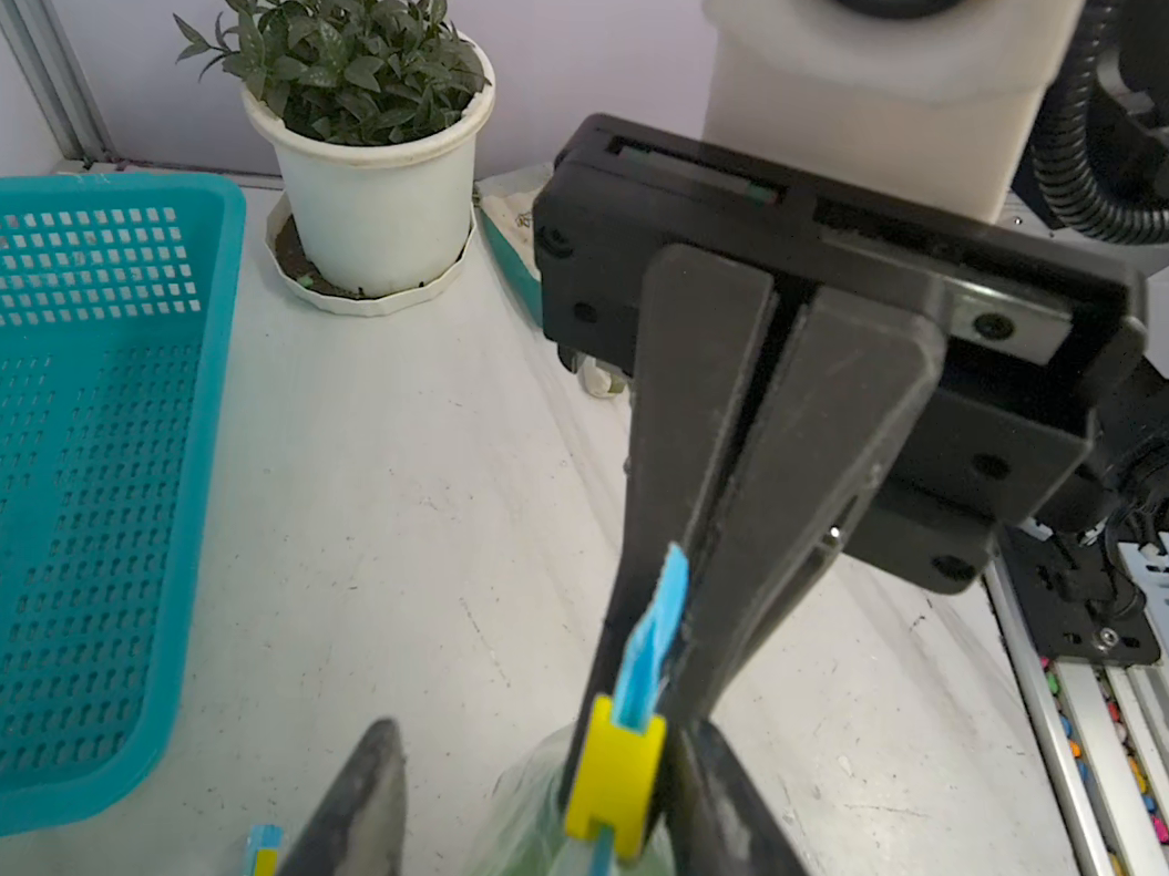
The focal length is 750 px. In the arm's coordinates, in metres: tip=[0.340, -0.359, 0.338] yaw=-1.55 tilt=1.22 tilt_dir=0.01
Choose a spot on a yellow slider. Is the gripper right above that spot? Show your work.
Yellow slider: pixel (615, 779)
Going straight down, the gripper lands at: (556, 762)
Gap right in the image: about 0.007 m
Gap up in the image: about -0.002 m
Image right, in the arm's axes = (cos(yaw), sin(yaw)) = (cos(-1.55), sin(-1.55)) = (0.021, -1.000)
Image up, in the arm's axes = (-sin(yaw), cos(yaw)) = (1.000, 0.021)
Move = gap right * image right + gap up * image up = 0.007 * (0.021, -1.000) + (-0.002) * (1.000, 0.021) = (-0.002, -0.007) m
Target = tip + move = (0.340, -0.359) + (-0.002, -0.007) = (0.338, -0.366) m
Length of the move = sqrt((-0.002)^2 + (-0.007)^2) = 0.007 m
Lined up (within 0.02 m)? 0.007 < 0.02, so yes
